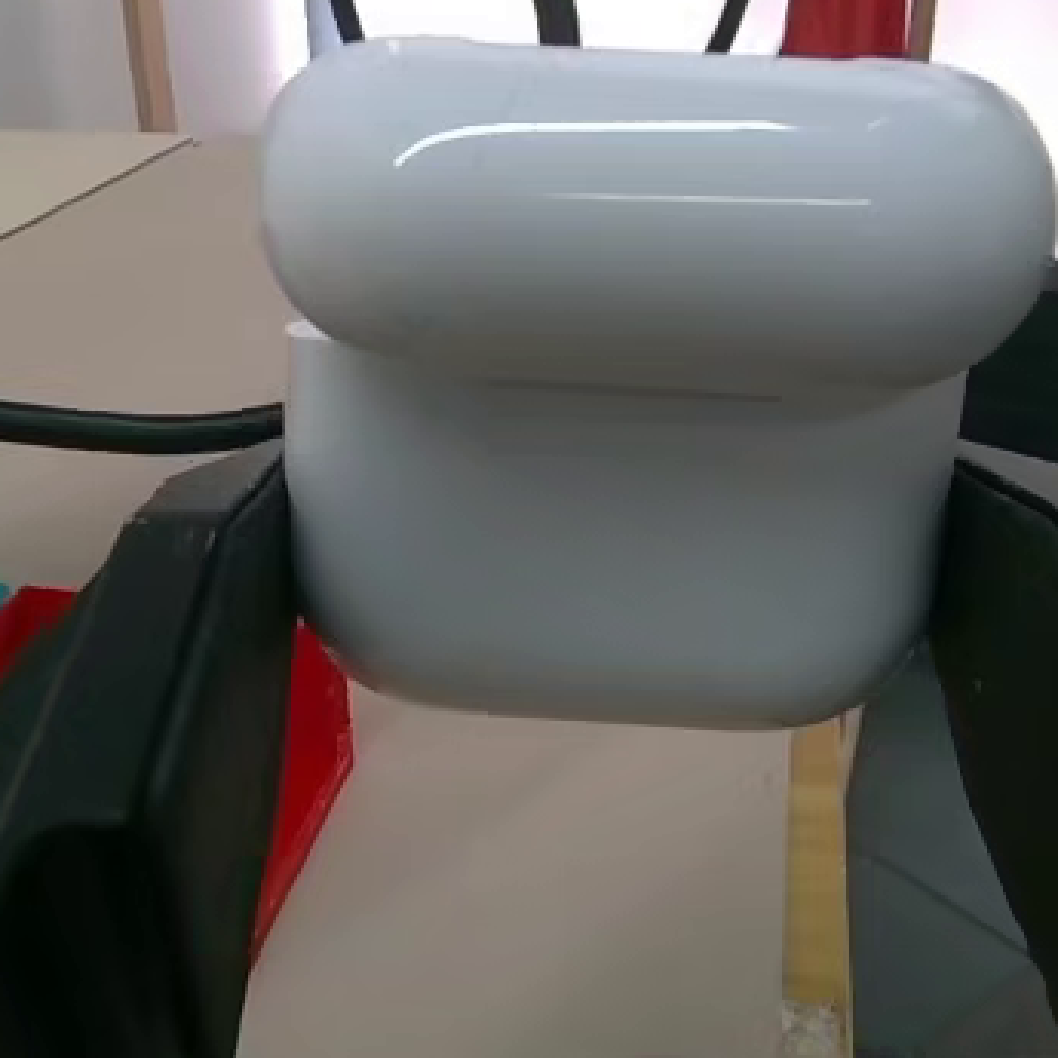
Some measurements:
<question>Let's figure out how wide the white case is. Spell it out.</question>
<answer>five centimetres</answer>
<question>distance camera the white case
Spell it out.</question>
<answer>eight centimetres</answer>
